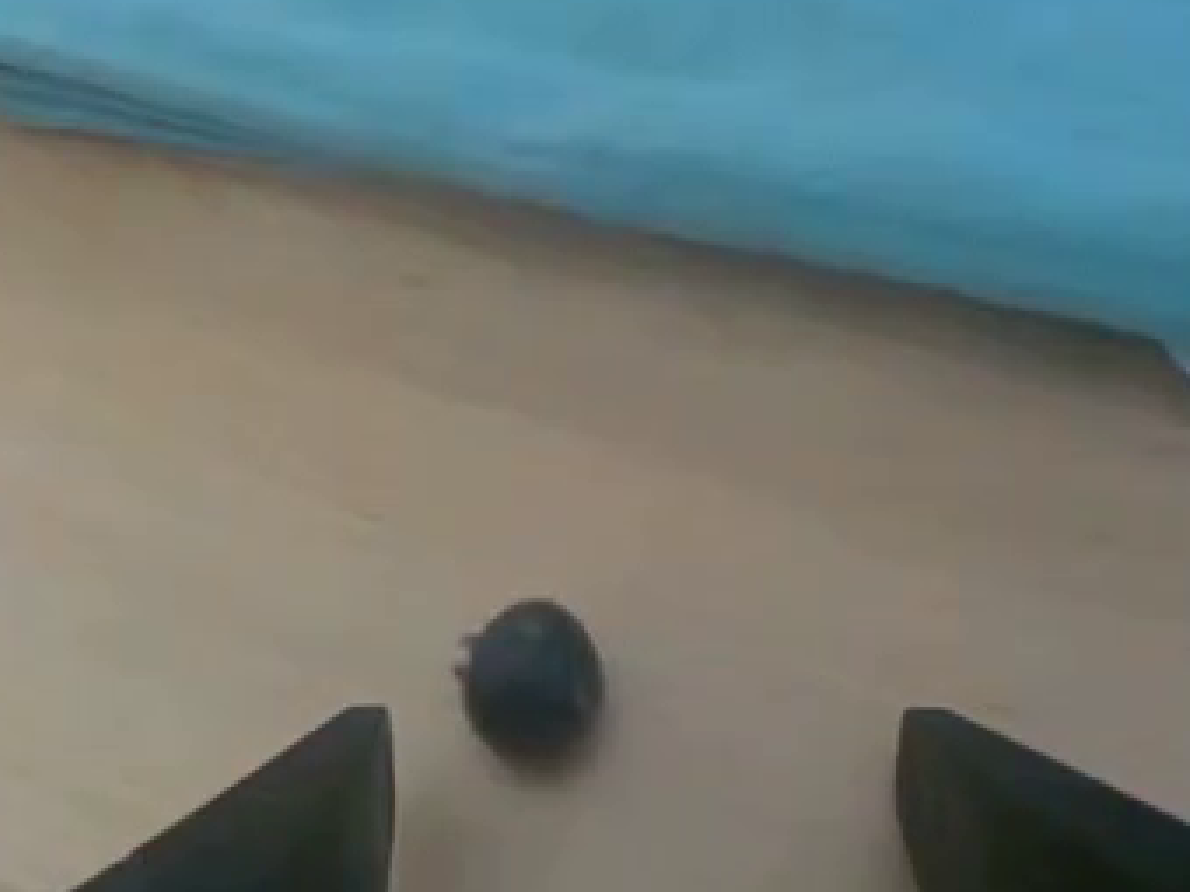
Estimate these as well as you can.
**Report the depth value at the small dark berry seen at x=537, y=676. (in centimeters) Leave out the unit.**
11.6

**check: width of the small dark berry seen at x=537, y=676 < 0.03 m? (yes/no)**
Yes.

